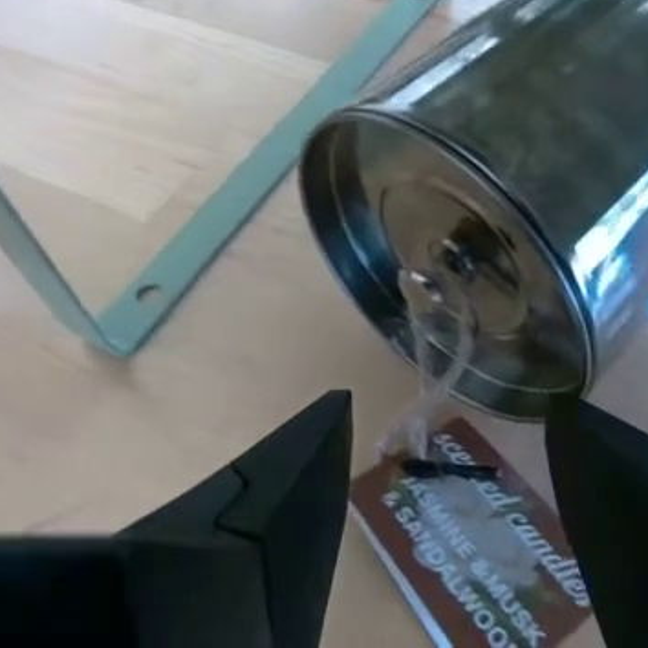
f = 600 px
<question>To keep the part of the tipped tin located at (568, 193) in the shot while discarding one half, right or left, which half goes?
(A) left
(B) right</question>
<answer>(A)</answer>
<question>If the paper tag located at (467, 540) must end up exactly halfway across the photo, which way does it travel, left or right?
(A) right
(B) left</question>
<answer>(B)</answer>
